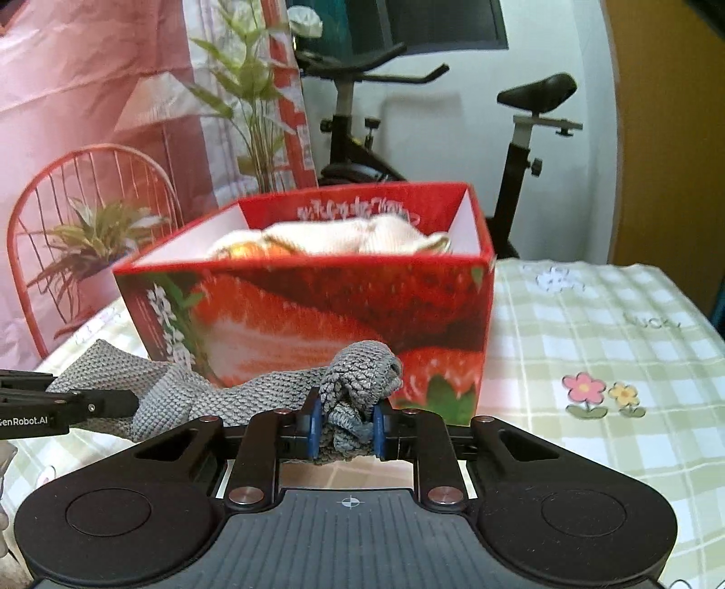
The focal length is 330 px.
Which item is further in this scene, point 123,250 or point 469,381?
point 123,250

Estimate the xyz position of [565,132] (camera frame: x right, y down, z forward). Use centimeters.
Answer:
(60.5, -50.9, 68.6)

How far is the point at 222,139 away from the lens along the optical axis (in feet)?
2.423

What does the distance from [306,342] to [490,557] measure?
0.192 m

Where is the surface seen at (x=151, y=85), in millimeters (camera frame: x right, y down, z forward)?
(-432, -513, 524)

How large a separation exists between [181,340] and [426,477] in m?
0.262

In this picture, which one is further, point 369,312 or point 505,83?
point 505,83

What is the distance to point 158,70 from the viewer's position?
0.521m

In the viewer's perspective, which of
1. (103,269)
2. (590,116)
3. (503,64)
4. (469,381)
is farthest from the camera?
(503,64)

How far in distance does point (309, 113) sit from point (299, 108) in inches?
8.91

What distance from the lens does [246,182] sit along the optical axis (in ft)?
2.760

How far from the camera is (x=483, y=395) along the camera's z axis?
0.817 ft

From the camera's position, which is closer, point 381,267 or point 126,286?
point 381,267

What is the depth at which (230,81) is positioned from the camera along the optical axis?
0.696 m

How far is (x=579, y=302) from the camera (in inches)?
13.21

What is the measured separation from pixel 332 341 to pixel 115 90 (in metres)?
0.720

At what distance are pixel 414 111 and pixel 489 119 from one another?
0.971 feet

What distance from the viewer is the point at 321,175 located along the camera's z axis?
1.142 m

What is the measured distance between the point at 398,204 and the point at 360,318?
0.742ft

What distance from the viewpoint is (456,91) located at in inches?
39.53

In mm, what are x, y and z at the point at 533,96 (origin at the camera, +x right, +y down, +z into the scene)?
(486, -574, 641)

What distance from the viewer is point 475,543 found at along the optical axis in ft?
0.141

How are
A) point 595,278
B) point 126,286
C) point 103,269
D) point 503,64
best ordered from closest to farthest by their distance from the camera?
point 126,286, point 595,278, point 103,269, point 503,64
